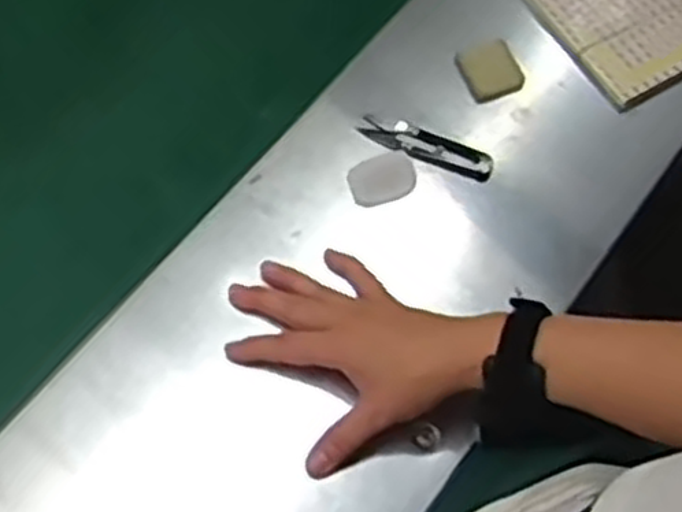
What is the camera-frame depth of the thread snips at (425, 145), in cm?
72.0
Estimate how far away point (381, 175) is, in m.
0.704
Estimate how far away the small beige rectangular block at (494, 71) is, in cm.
75.8
